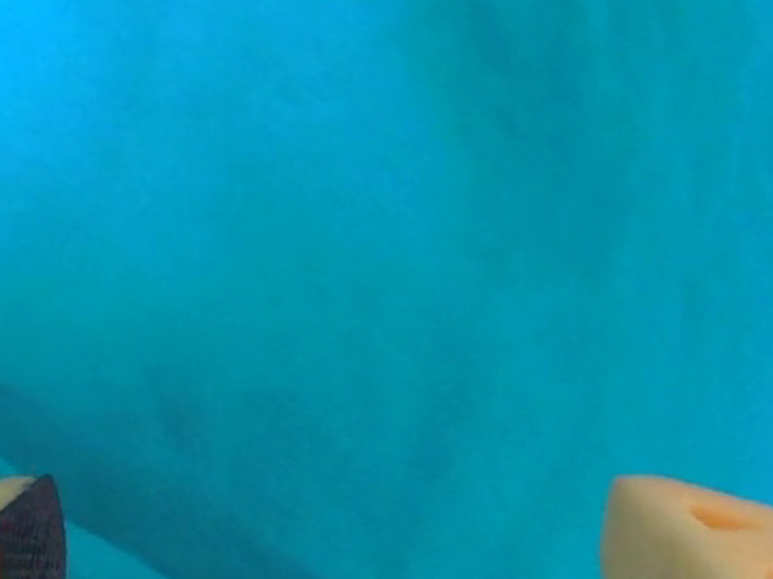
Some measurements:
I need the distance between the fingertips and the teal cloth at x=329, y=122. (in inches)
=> ~2.1 inches.
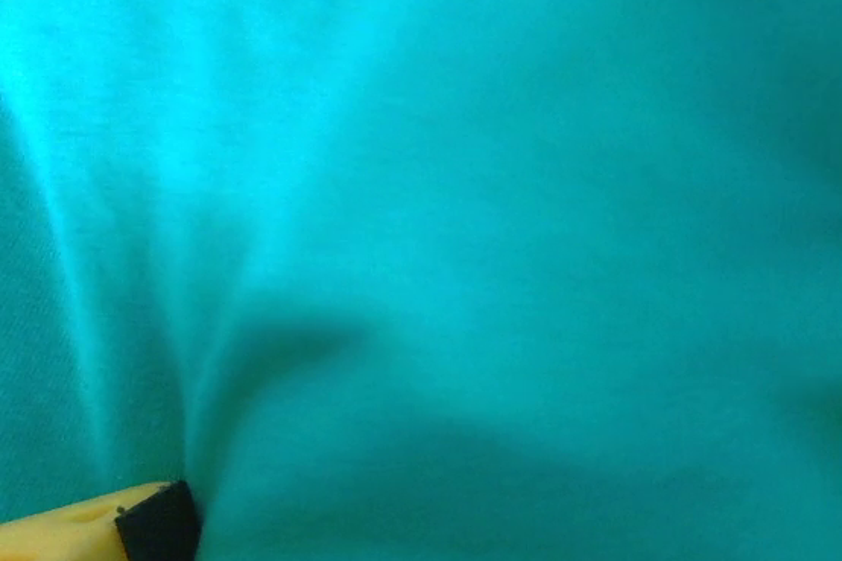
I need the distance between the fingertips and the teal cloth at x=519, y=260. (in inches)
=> ~2.0 inches.
